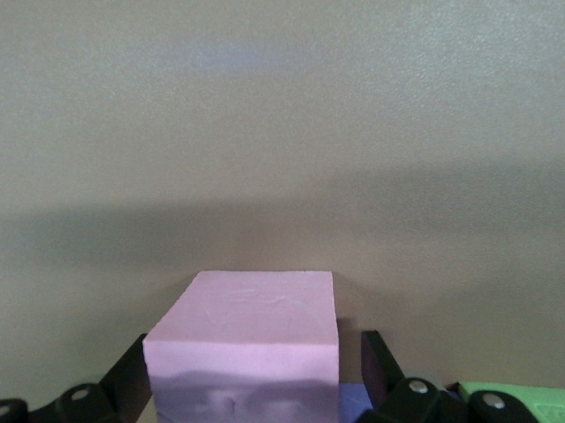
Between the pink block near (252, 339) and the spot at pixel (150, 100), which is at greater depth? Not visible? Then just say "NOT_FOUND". the spot at pixel (150, 100)
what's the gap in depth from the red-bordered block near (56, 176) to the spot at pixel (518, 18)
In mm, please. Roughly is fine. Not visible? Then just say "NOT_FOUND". NOT_FOUND
